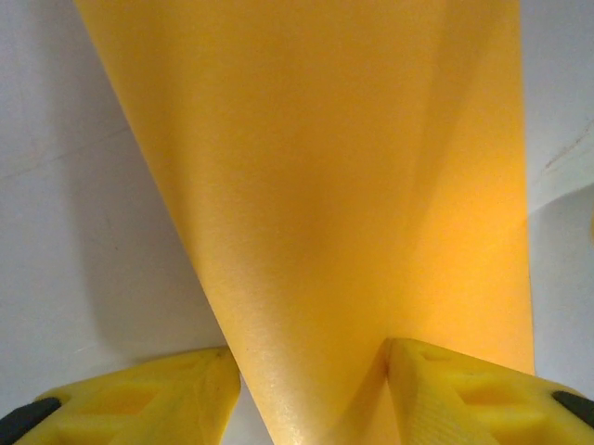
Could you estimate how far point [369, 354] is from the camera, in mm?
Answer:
92 mm
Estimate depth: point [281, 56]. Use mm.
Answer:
65 mm
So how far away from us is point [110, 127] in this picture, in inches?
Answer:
2.6 in
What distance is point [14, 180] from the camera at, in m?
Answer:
0.064 m
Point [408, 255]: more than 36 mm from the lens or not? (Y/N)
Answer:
Y
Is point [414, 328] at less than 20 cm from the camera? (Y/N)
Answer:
Y
